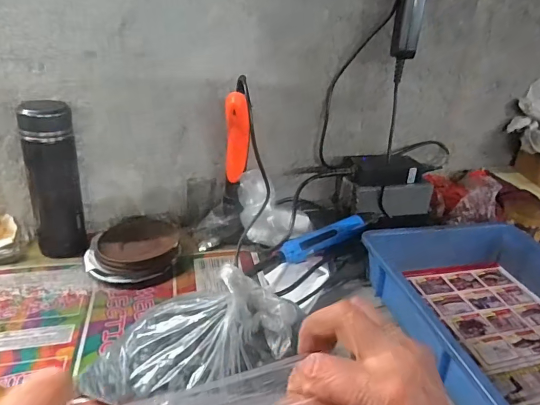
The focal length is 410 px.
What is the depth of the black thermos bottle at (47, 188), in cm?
59.4
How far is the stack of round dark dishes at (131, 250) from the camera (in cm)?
62.7
